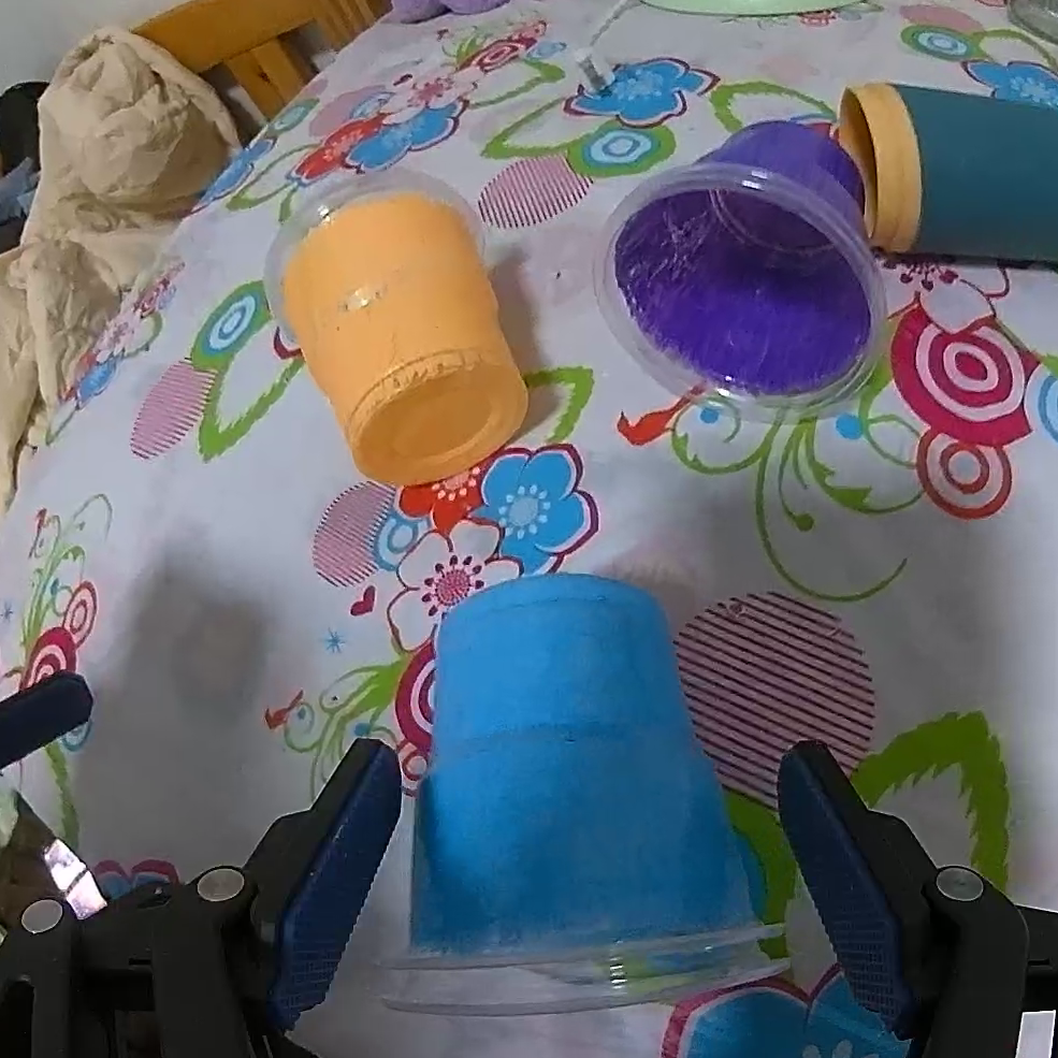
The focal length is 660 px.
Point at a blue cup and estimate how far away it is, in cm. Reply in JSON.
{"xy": [567, 770], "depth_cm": 10.4}
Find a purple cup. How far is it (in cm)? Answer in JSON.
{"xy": [744, 276], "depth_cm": 19.6}
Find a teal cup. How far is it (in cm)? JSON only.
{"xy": [1002, 169], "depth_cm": 14.6}
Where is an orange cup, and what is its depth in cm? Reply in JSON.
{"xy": [401, 351], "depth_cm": 15.9}
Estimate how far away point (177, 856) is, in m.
0.18
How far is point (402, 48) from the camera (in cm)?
38.1
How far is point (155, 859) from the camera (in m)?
0.18
